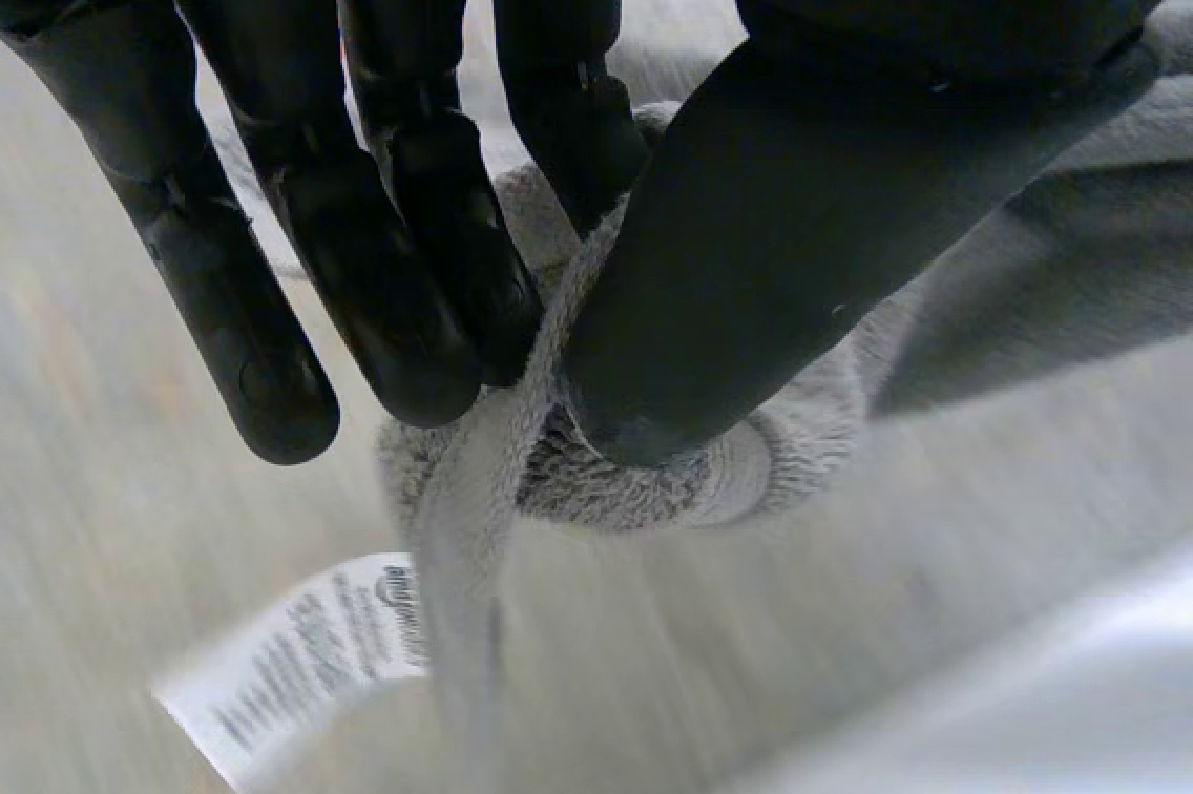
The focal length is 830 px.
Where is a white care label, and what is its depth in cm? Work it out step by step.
Location: (301, 664)
Opposite edges: (267, 607), (336, 710)
Size in pixels = √((336 − 267)² + (710 − 607)²) = 124 px
True size ≈ 8.0 cm
Depth = focal length × true size ÷ size in pixels = 830 × 8.0 ÷ 124 = 53.5 cm
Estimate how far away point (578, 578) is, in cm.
57.4
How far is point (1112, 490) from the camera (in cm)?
68.1
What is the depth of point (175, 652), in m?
0.514
